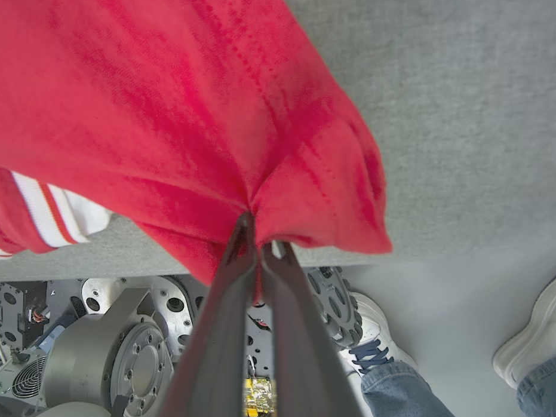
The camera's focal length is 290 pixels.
- depth to pixel [129, 94]: 9.4 centimeters
- distance camera to pixel [0, 92]: 9.1 centimeters
- deeper object, pixel [455, 140] vs pixel [516, 356]: pixel [516, 356]
- camera depth of pixel [60, 72]: 9.0 centimeters
